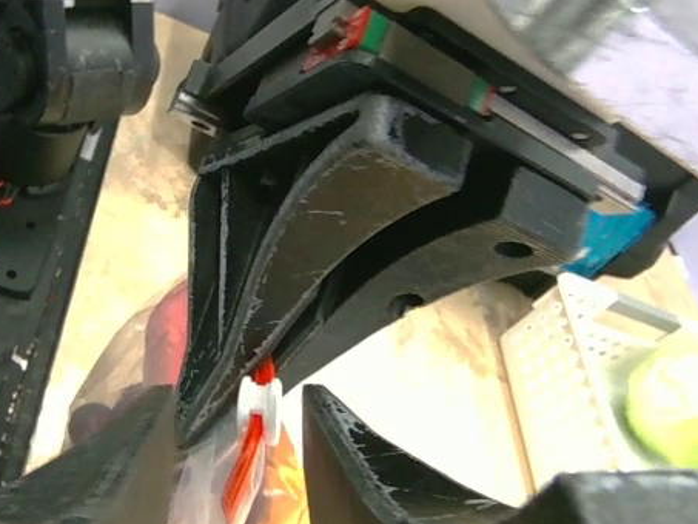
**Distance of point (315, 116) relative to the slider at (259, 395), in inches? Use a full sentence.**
Point (315, 116) lies at a distance from the slider at (259, 395) of about 3.0 inches.

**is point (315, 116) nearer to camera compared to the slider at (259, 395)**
Yes

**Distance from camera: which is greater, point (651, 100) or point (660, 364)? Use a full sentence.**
Of point (651, 100) and point (660, 364), the one with the larger depth is point (660, 364).

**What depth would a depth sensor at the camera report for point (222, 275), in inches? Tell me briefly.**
From the lens, point (222, 275) is about 7.1 inches away.

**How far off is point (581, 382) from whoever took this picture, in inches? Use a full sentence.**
Seen from the camera, point (581, 382) lies at a depth of 20.1 inches.

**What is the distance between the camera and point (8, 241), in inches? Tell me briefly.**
The camera sees point (8, 241) at a depth of 15.1 inches.

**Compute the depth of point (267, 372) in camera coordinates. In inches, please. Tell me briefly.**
The camera's distance to point (267, 372) comes out to 6.8 inches.

